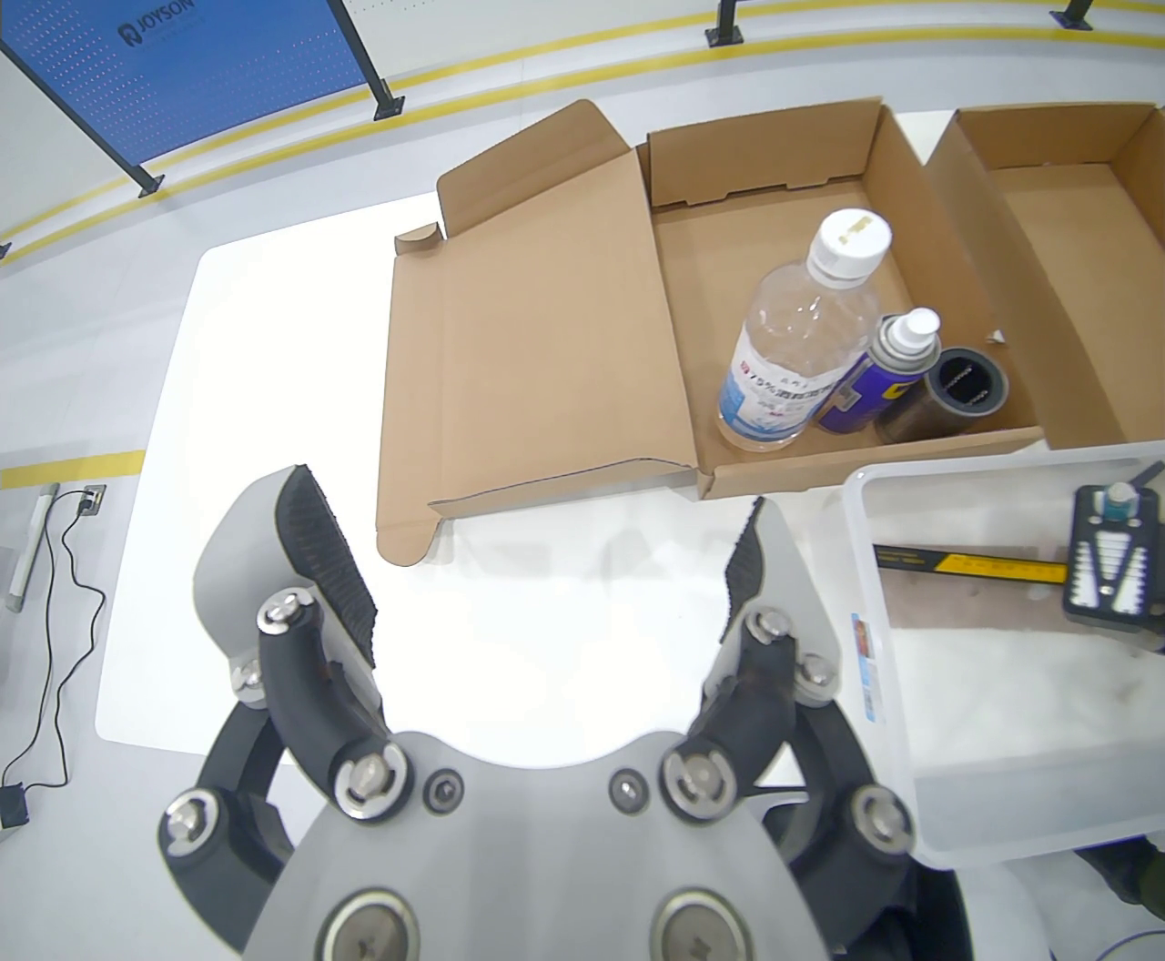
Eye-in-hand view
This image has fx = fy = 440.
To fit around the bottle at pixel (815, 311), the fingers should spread 6 centimeters.
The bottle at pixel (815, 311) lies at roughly 21 centimeters from the camera.
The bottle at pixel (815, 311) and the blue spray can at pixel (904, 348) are 8 centimeters apart.
